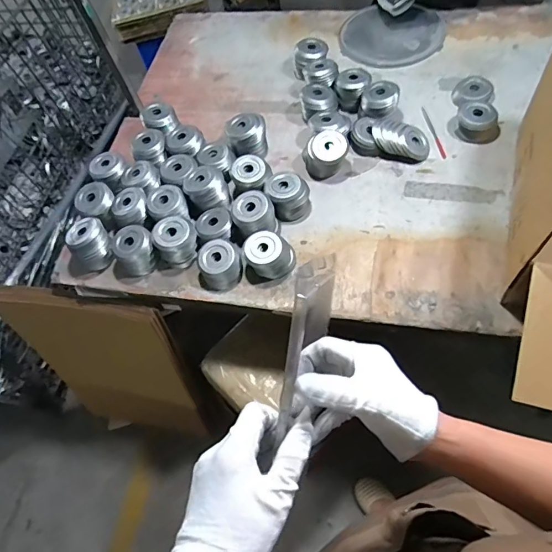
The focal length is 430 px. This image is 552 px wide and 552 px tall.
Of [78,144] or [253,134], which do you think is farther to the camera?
[78,144]

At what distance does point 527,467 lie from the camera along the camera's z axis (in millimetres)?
337

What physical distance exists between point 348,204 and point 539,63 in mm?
703

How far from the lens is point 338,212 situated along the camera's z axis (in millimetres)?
1023

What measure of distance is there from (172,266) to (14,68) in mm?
1227

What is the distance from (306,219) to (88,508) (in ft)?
4.279

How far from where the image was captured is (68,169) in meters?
1.565

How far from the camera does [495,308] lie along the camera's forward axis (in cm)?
84.5

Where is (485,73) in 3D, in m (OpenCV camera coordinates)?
(0.598, -0.577, 1.236)

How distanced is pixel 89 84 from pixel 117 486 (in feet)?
5.008

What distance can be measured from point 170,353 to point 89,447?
80.4 centimetres

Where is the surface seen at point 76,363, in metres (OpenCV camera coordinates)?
(-0.631, 0.275, 1.371)

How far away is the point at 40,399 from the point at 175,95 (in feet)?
3.757

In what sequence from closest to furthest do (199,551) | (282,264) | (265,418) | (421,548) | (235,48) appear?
(199,551), (265,418), (421,548), (282,264), (235,48)

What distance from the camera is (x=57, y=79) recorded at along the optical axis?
1.625 m

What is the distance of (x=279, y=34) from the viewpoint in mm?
1522

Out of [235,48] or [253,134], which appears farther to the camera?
[235,48]

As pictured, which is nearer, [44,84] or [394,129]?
[394,129]

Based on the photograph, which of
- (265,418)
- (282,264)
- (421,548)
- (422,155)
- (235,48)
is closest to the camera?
(265,418)

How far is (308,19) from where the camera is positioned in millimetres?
1553

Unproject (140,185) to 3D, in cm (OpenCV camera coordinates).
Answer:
(-33.8, -22.7, 108.5)

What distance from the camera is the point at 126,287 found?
38.77 inches

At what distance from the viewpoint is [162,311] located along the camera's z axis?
1.012 m
